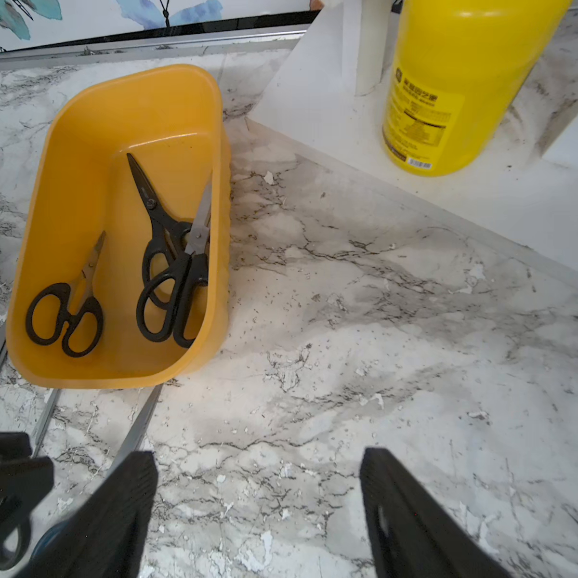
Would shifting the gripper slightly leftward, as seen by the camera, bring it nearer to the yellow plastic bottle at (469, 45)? no
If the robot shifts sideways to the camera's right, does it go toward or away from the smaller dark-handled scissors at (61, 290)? away from
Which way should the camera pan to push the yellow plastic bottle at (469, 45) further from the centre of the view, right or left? left
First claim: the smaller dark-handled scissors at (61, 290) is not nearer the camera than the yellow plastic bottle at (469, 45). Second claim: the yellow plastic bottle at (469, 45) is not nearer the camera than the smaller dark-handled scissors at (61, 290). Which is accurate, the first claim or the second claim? the first claim
